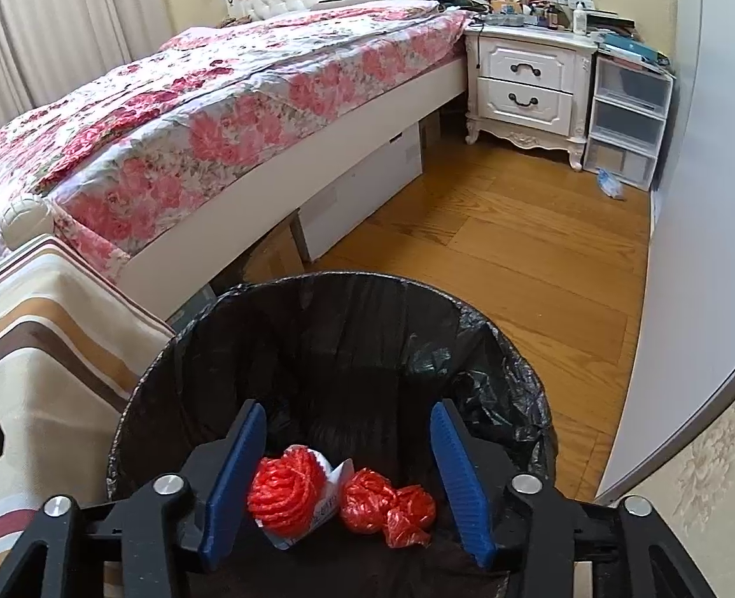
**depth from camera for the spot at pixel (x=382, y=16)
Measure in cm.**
About 111.0 centimetres.

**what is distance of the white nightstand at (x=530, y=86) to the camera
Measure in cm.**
130.5 centimetres, roughly.

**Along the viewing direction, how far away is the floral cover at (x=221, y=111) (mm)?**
I'd say 678 millimetres.

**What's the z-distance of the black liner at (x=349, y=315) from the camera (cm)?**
29.7 centimetres or so.

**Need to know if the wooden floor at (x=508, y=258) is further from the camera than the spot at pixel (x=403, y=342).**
yep

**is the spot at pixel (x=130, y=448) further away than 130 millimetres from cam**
yep

